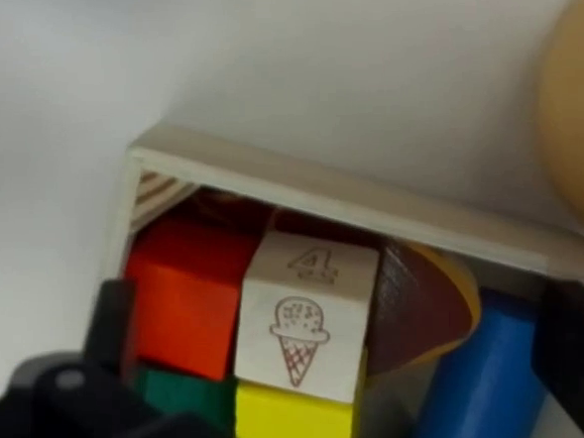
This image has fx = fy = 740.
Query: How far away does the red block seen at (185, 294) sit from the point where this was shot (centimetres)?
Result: 17.9 centimetres
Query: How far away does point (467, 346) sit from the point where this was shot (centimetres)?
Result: 21.4 centimetres
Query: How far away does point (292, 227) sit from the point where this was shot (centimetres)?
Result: 20.8 centimetres
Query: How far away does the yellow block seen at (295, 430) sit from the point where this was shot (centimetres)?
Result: 18.7 centimetres
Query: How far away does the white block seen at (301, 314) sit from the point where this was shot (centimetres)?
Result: 17.7 centimetres
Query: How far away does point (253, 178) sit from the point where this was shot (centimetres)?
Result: 16.8 centimetres
